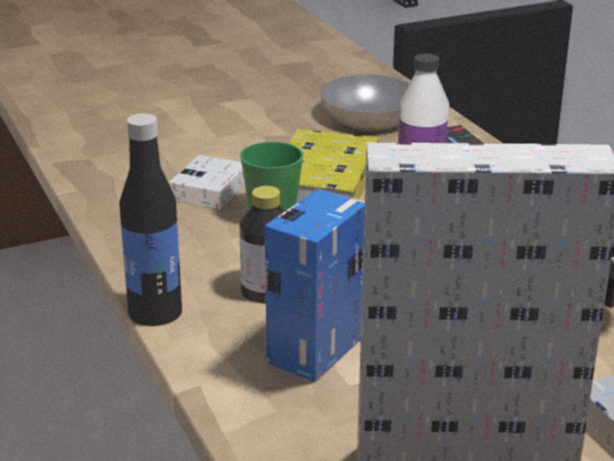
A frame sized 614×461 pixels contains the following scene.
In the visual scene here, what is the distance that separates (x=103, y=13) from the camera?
2202 mm

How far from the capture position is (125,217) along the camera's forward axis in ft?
3.95

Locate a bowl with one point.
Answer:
(365, 100)

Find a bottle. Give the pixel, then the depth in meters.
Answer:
(149,230), 1.202 meters

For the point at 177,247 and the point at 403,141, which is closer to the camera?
the point at 177,247

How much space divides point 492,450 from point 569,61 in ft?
9.60

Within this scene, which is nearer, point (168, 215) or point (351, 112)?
point (168, 215)

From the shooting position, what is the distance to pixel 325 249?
3.643 feet

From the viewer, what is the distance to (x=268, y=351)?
1188 mm

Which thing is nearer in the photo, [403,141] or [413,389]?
[413,389]

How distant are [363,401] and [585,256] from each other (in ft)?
0.74

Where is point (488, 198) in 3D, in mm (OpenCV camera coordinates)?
(141, -25, 894)

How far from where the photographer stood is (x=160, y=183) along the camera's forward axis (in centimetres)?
119.5

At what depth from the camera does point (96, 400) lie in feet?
7.10

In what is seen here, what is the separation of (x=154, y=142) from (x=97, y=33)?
99.1 cm

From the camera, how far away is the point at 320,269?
111.3 centimetres

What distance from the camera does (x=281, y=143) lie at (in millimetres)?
1460

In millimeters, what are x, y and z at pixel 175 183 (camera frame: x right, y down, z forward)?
(-172, -61, 1506)

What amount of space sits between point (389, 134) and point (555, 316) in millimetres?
798
